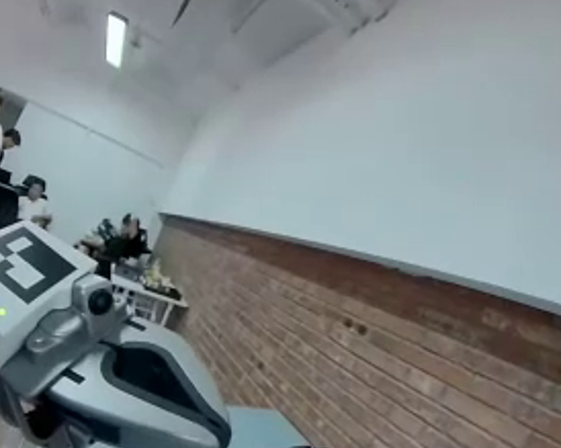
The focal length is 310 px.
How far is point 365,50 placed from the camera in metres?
1.58

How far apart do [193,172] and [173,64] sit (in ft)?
5.10

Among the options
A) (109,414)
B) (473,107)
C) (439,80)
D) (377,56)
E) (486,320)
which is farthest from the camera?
(377,56)

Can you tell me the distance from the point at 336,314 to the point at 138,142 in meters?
4.89

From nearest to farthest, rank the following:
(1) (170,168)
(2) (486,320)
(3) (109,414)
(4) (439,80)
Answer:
(3) (109,414) → (2) (486,320) → (4) (439,80) → (1) (170,168)

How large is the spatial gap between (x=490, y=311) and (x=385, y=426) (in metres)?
0.43

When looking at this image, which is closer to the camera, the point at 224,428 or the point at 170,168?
the point at 224,428

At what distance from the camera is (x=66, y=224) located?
4450mm

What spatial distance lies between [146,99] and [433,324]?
5.43 m

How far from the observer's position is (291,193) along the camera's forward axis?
1.48m

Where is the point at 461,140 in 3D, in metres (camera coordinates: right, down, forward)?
(0.505, -0.259, 0.815)

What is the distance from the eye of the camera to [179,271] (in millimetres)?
3088

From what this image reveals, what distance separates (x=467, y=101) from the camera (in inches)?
33.84

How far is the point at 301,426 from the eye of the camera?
3.133 ft

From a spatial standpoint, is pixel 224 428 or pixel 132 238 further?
pixel 132 238

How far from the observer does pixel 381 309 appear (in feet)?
3.08

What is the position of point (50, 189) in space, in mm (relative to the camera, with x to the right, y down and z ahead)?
(-3490, -669, 4319)

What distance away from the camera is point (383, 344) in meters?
0.87

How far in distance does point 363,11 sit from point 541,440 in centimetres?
214.8

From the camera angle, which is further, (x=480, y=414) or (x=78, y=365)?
(x=480, y=414)

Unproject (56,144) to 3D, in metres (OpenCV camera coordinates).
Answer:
(-3.377, -1.339, 4.331)

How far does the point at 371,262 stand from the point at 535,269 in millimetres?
599

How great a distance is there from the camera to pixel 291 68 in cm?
246.3
